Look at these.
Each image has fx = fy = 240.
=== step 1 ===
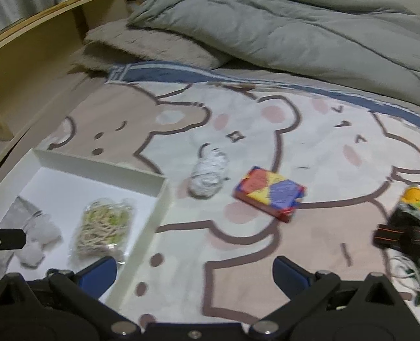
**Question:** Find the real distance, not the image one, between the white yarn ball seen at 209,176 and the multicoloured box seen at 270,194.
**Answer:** 9 cm

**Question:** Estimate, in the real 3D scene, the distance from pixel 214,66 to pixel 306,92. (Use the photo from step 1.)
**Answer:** 33 cm

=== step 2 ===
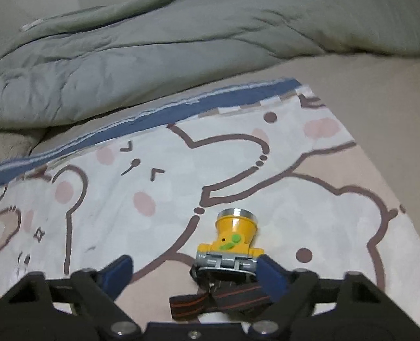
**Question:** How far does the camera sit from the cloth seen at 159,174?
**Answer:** 37 cm

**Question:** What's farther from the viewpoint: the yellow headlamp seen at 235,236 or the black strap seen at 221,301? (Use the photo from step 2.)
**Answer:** the yellow headlamp

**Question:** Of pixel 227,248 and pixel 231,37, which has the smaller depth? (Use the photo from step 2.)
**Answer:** pixel 227,248

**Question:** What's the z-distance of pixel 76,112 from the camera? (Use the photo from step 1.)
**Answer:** 52 cm

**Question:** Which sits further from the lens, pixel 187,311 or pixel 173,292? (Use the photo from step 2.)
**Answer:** pixel 173,292

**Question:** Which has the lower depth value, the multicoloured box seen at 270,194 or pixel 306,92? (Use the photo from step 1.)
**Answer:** the multicoloured box seen at 270,194

